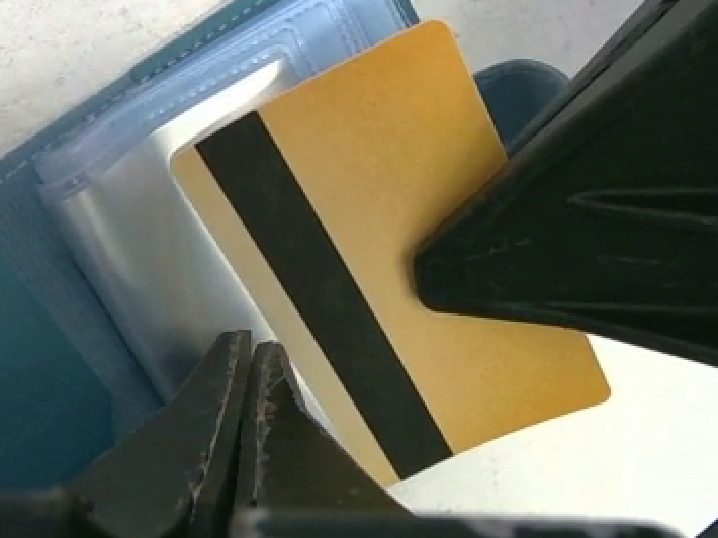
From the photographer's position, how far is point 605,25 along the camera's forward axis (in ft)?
0.672

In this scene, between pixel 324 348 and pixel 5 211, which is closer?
pixel 5 211

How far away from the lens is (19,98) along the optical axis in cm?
12.9

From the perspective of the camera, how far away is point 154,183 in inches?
5.31

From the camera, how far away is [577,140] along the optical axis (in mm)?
121

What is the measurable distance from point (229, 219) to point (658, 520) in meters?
0.170

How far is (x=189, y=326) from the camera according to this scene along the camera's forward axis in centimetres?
14.3

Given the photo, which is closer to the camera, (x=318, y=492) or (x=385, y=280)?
(x=318, y=492)

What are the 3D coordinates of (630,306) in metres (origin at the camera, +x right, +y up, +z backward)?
(0.044, -0.006, -0.134)

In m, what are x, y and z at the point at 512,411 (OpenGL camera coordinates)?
(0.030, -0.028, -0.160)

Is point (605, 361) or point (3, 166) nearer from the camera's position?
point (3, 166)

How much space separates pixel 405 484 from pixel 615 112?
0.342ft

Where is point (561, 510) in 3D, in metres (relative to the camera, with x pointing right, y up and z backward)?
(0.053, -0.064, -0.218)

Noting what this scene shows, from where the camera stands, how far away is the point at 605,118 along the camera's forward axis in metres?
0.117

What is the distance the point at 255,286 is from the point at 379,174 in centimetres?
3.0

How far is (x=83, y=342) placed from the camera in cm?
13.6

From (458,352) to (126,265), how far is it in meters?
0.064

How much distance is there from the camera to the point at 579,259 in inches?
5.23

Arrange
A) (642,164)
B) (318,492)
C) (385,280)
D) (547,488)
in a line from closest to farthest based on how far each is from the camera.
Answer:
(318,492), (642,164), (385,280), (547,488)

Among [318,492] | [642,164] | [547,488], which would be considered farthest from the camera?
[547,488]

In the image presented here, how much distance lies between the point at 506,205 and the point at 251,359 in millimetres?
49

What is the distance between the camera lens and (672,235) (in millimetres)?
124

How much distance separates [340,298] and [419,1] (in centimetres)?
6.9
